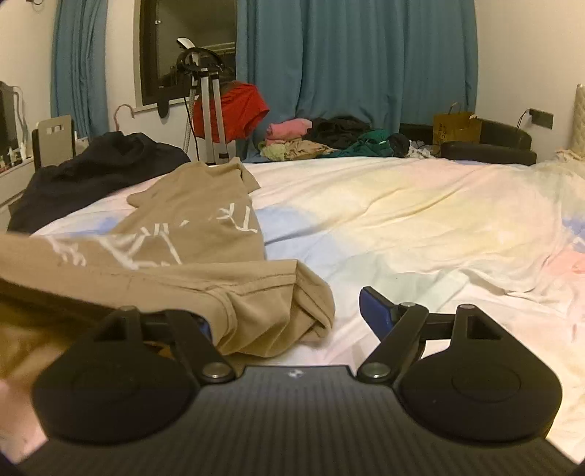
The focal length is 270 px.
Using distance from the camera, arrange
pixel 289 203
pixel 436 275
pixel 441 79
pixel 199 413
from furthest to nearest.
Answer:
1. pixel 441 79
2. pixel 289 203
3. pixel 436 275
4. pixel 199 413

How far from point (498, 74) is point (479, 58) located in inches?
9.67

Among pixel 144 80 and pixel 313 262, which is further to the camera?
pixel 144 80

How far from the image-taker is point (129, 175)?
0.503 meters

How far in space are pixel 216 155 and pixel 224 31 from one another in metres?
1.016

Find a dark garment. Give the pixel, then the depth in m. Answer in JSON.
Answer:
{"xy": [94, 164], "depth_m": 0.449}

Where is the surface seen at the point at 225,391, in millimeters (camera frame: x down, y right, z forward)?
(35, -15, 49)

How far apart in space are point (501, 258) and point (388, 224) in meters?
0.175

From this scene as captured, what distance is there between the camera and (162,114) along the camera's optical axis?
154.5 cm

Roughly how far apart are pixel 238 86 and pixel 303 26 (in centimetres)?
61.9

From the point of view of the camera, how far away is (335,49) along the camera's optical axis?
1329mm

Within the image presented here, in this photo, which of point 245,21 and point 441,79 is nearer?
point 245,21

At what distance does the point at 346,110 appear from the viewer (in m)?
1.491

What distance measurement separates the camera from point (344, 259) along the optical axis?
12.19 inches

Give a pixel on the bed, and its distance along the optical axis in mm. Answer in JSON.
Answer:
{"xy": [420, 205], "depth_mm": 432}

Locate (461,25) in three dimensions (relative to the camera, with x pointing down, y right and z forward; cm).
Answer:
(-145.6, 117.7, 126.1)

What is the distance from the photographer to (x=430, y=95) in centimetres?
149.8

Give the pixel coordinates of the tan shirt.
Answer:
(190, 234)

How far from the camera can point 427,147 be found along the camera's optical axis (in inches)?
58.40

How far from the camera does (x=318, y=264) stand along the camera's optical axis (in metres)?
0.301
